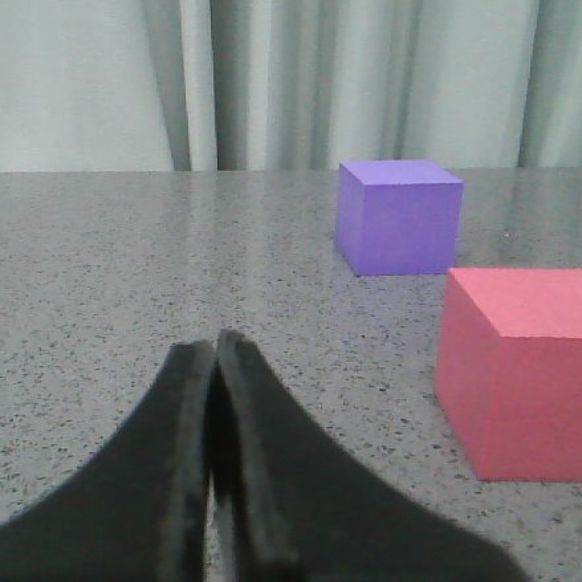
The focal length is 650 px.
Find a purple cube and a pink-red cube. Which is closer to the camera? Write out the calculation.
Purple cube: pixel (397, 215), depth ≈ 39.4 cm
Pink-red cube: pixel (538, 370), depth ≈ 21.9 cm
Depths: 21.9 < 39.4
Closer: pink-red cube
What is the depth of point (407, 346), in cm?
32.5
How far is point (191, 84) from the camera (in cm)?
63.7
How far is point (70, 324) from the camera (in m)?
0.35
